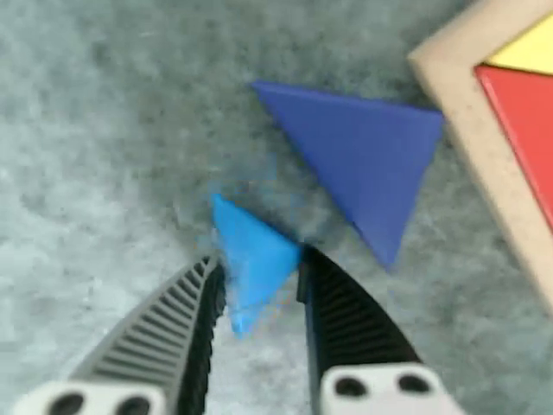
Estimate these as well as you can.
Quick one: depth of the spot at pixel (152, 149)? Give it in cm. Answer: 10.6 cm
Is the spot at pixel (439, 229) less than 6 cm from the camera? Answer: no
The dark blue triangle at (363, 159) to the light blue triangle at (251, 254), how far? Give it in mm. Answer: 41 mm
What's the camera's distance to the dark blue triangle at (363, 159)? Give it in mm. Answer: 101 mm
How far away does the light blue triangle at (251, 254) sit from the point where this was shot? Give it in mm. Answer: 113 mm
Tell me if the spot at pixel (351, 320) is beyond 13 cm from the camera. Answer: no
